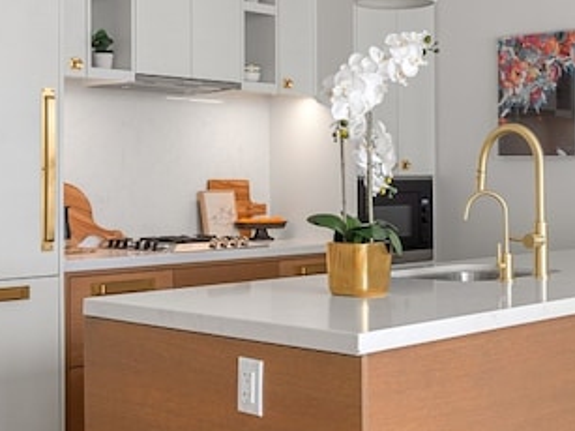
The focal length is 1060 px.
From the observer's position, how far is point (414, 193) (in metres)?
5.53

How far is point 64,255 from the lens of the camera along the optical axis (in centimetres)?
422

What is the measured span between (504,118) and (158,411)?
11.1ft

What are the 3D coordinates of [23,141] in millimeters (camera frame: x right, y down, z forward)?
(-976, -274, 3979)

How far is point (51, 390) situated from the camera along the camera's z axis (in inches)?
161

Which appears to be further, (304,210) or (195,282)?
(304,210)

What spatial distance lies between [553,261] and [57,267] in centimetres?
186

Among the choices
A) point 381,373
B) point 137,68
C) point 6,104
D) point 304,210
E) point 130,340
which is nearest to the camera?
point 381,373

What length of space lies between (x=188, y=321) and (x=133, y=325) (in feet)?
0.66

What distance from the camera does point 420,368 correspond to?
2193 millimetres

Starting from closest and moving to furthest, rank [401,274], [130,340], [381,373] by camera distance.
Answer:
[381,373] < [130,340] < [401,274]

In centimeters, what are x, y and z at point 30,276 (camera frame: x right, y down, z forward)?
(-95, 23, 401)

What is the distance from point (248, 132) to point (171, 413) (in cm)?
335

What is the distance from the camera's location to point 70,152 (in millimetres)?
4881

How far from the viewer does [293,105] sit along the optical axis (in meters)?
5.60

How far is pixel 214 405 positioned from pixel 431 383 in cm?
47

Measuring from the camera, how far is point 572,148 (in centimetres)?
508

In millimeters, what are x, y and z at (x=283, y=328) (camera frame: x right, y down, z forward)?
(-7, 229, 2142)

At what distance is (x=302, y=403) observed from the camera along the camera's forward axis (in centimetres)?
214

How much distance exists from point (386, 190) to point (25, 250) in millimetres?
1793

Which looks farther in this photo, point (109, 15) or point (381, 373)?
point (109, 15)

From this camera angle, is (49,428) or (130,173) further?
(130,173)

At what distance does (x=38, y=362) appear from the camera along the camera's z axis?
404 cm
